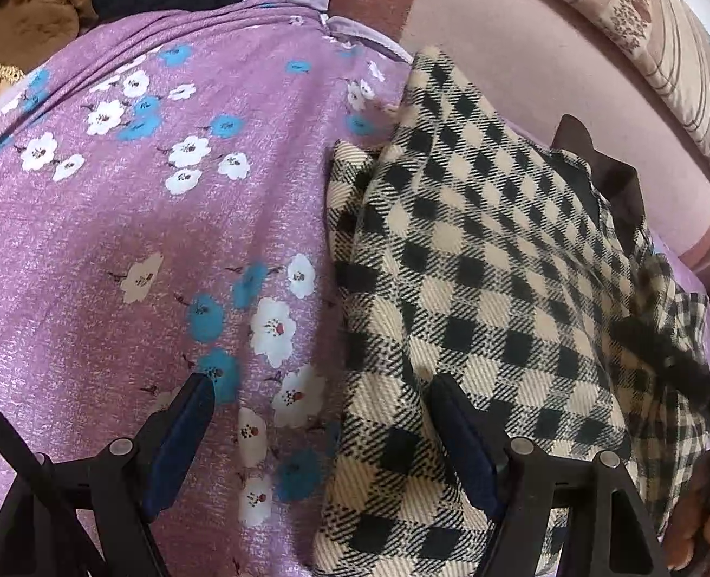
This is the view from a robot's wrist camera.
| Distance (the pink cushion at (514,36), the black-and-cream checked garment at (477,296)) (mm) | 337 |
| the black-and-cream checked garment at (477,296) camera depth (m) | 0.135 |
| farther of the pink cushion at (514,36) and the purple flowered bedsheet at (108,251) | pink cushion |
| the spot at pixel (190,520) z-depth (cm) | 9.4 |
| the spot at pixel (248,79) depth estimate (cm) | 20.4 |
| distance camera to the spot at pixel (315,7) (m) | 0.283 |
